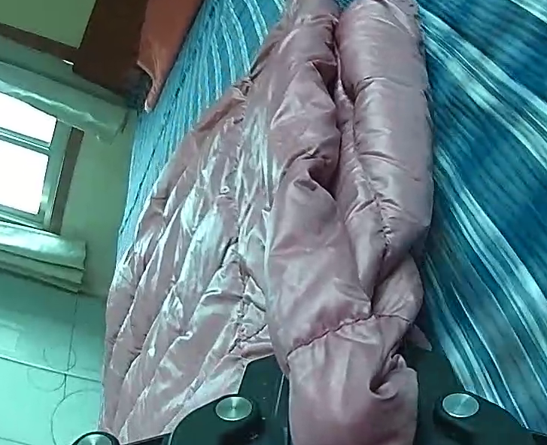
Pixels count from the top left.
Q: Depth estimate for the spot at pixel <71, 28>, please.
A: The camera is 1.85 m from the spot at pixel <71, 28>.
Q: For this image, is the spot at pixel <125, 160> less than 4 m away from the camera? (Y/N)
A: Y.
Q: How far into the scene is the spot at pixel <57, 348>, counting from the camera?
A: I'd say 2.34 m.
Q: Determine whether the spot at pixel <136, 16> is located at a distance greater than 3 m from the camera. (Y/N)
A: N.
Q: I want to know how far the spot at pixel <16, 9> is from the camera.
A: It's about 1.73 m away.
